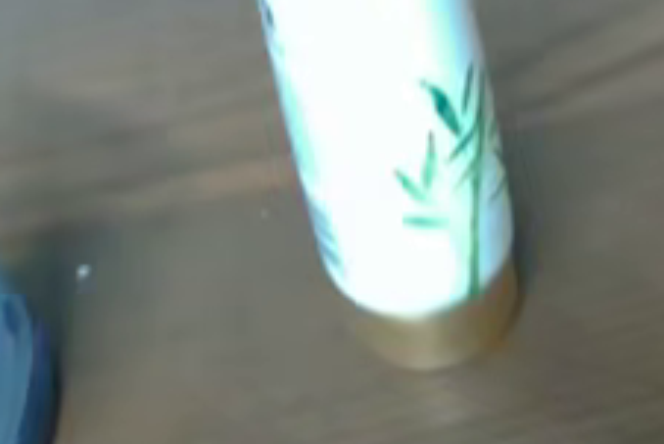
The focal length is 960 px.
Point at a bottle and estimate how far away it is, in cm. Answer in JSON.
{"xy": [371, 39], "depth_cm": 17.6}
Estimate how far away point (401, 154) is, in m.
0.195
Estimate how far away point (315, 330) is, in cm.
27.0
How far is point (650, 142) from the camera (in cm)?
28.4
